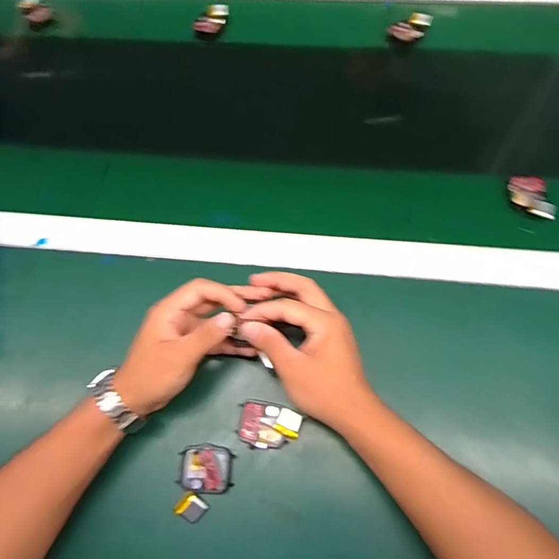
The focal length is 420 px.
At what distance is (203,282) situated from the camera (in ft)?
1.166

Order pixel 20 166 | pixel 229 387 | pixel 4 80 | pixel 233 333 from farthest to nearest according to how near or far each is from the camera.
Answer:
pixel 4 80 → pixel 20 166 → pixel 229 387 → pixel 233 333

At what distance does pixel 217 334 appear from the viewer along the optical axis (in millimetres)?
355

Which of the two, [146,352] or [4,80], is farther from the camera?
[4,80]

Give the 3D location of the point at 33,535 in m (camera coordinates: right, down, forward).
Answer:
(-0.187, 0.195, 0.322)

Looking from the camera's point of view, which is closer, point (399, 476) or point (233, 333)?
point (399, 476)

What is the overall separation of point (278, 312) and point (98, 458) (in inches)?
7.56

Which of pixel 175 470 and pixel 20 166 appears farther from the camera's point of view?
pixel 20 166

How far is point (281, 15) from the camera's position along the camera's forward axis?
2.016ft

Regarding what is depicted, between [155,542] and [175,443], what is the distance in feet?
0.252

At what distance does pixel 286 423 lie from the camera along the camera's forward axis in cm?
37.3

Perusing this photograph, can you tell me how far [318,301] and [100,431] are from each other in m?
0.211

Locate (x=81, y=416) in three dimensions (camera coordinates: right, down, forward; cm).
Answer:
(-15.9, 11.0, 34.2)

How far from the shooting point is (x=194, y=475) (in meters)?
0.369

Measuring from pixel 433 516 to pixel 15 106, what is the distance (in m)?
1.540

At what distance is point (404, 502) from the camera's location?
0.319 meters

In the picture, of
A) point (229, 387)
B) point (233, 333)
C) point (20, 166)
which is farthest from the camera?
point (20, 166)

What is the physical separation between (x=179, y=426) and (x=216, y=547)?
0.103 m

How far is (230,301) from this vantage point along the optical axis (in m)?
0.358

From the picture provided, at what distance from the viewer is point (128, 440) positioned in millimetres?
381

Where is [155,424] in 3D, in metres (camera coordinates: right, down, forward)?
(-0.114, 0.134, 0.393)

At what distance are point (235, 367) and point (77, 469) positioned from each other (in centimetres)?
16.0

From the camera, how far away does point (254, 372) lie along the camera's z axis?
0.424 m
